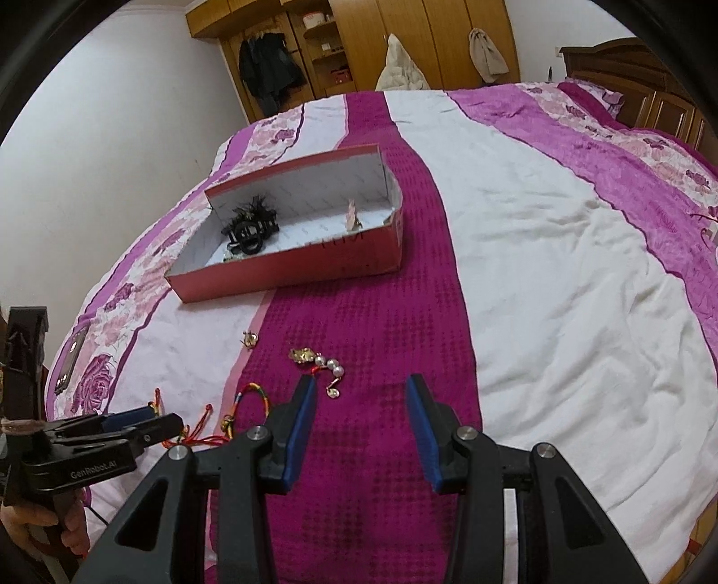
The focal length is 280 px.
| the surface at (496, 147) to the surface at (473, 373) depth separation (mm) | 293 |
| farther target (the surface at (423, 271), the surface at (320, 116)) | surface at (320, 116) |
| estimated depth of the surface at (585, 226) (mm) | 233 |
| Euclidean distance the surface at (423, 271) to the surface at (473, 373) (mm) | 110 |
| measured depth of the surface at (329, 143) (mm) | 745 |
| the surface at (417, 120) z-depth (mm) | 819 |
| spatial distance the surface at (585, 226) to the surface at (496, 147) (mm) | 337 |
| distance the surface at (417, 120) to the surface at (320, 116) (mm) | 445 |
